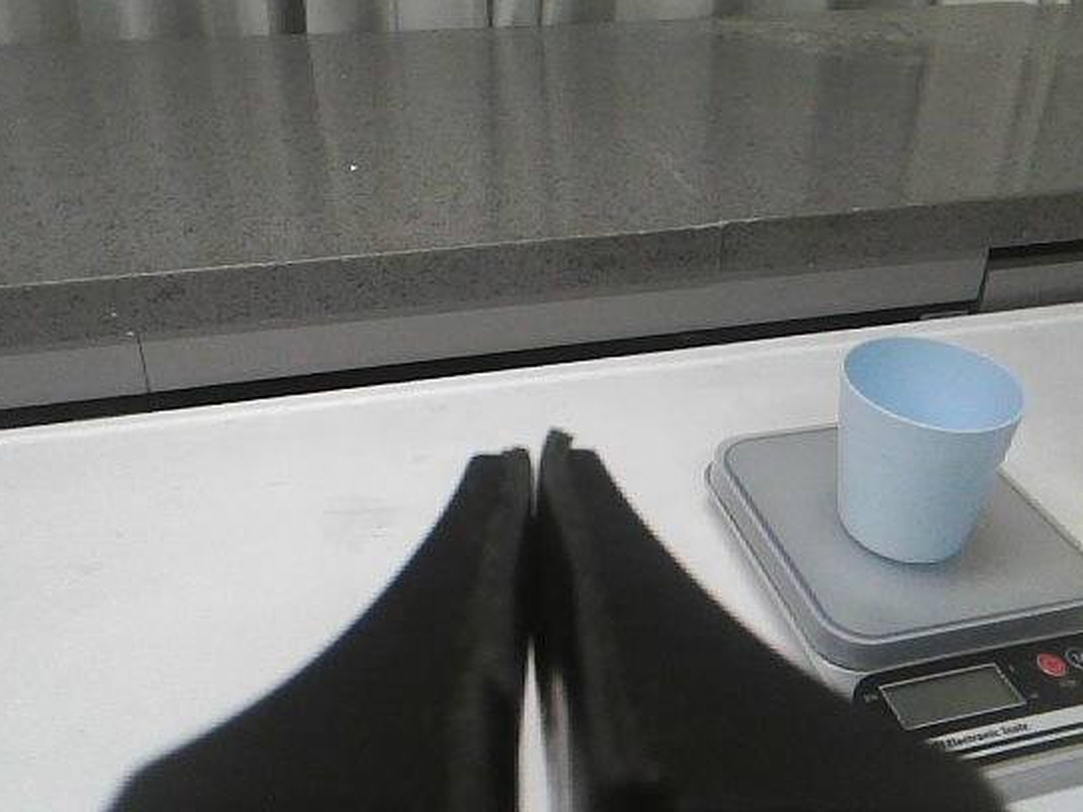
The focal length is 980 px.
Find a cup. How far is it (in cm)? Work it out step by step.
Pixel: (932, 407)
Edge pixels: (925, 562), (934, 339)
Size in pixels = √((934 − 925)² + (562 − 339)²) = 223 px
Physical size ≈ 10.1 cm
Depth = focal length × physical size ÷ size in pixels = 980 × 10.1 ÷ 223 = 44.4 cm
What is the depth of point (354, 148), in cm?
77.7
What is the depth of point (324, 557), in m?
0.502
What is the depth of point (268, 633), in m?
0.458
